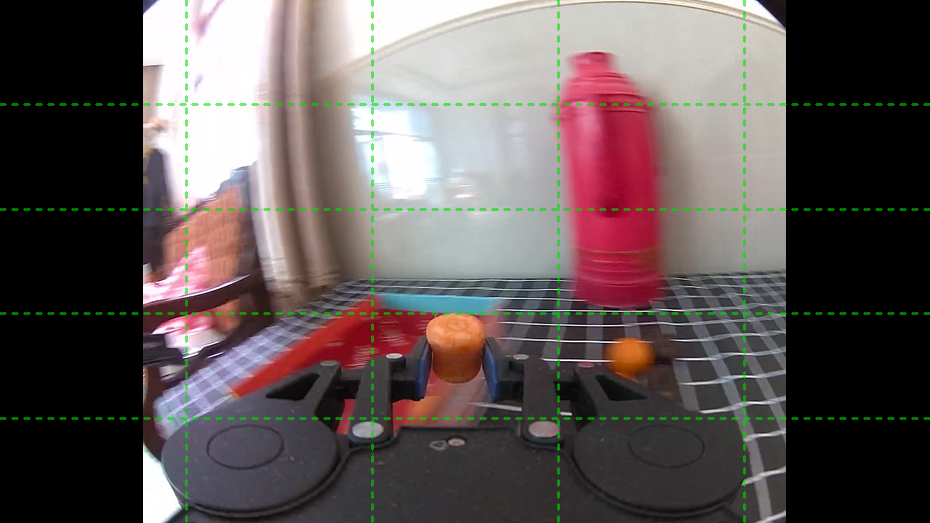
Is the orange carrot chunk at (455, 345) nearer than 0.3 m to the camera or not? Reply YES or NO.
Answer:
YES
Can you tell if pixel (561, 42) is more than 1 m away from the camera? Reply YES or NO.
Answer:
NO
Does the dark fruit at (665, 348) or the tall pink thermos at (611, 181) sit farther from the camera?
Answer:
tall pink thermos
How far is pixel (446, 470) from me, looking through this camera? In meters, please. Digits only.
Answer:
0.046
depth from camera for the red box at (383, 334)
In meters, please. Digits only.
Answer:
0.374
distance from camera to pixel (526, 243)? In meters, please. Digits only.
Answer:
0.532
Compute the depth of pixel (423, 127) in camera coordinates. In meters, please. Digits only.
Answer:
0.548
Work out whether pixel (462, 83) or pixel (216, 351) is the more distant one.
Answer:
pixel (216, 351)
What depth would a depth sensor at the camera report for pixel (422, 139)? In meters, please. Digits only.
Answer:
0.557
